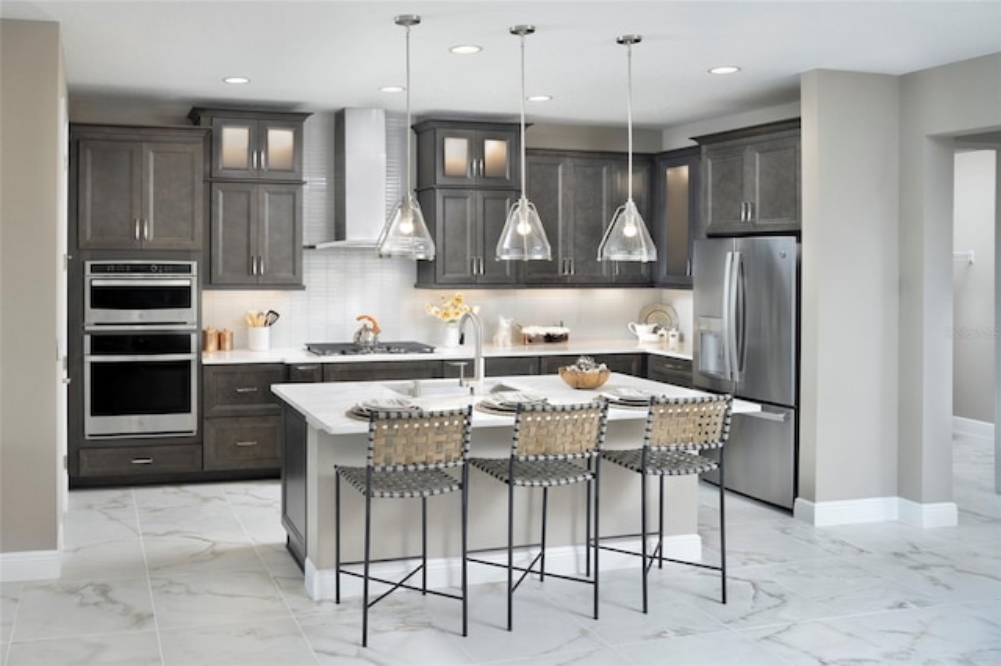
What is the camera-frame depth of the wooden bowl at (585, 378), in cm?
537.5
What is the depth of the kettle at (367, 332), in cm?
765.6
